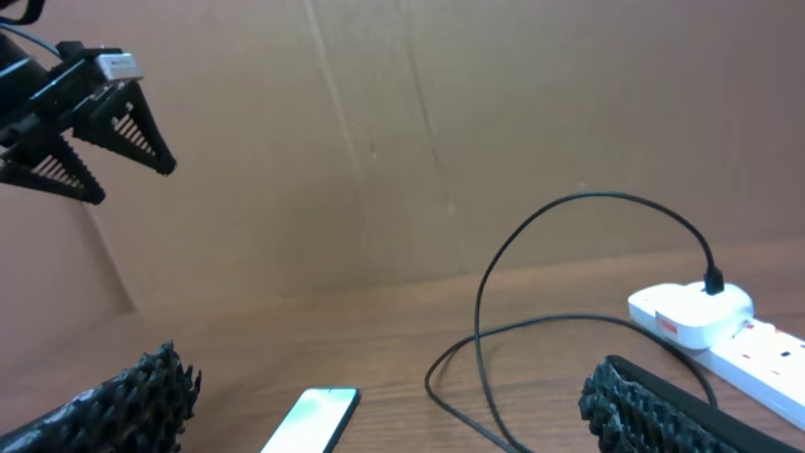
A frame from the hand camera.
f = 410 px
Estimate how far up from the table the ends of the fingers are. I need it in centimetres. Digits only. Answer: 23.0
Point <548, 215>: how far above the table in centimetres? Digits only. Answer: 7.4
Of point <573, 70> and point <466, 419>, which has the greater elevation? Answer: point <573, 70>
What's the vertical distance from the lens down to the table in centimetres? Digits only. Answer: 28.8
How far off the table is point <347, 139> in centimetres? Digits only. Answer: 25.4
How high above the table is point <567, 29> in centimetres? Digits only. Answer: 31.2
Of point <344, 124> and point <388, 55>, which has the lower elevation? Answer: point <344, 124>
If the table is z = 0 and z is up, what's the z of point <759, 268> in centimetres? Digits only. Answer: 0.0
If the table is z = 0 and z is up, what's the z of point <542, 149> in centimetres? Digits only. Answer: 17.1
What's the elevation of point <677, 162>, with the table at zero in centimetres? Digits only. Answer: 11.7
